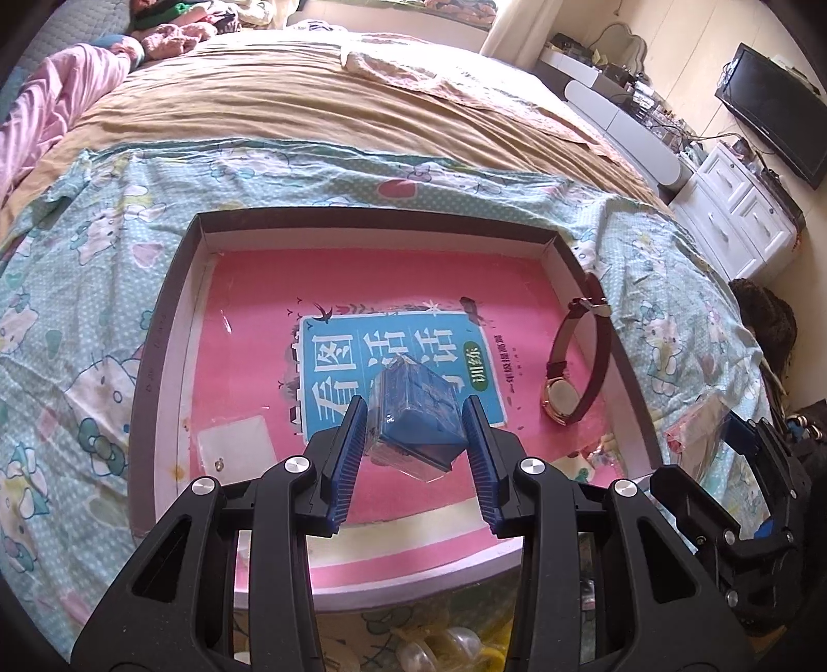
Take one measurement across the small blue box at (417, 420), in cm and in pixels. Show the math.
Actual size ≈ 4.0 cm
Edge pixels: (399, 470), (436, 372)
Size in the image = √((436 - 399)² + (470 - 372)²) = 105 px
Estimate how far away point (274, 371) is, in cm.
16.9
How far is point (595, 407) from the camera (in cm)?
20.9
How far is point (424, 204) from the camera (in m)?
0.277
